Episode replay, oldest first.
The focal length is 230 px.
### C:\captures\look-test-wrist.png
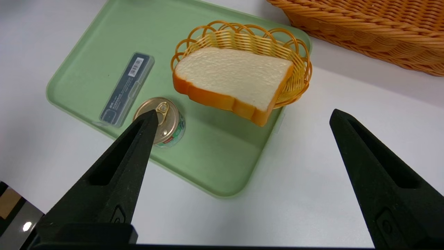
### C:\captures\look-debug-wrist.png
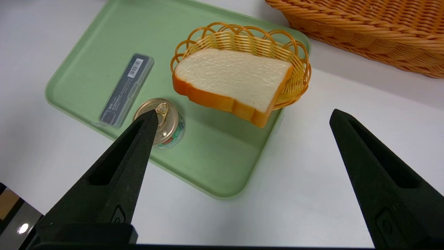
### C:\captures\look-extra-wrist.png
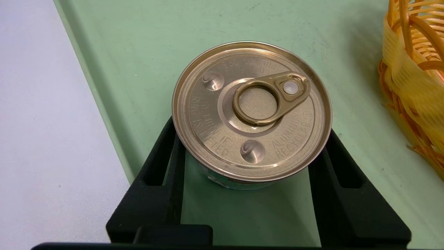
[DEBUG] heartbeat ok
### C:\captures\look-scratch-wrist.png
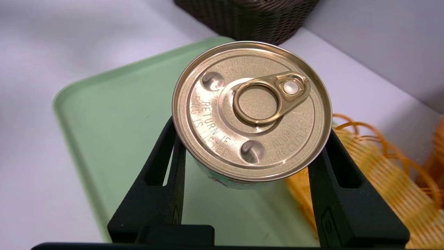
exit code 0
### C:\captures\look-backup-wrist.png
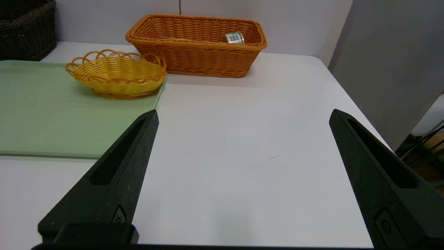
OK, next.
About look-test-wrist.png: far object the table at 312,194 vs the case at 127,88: the case
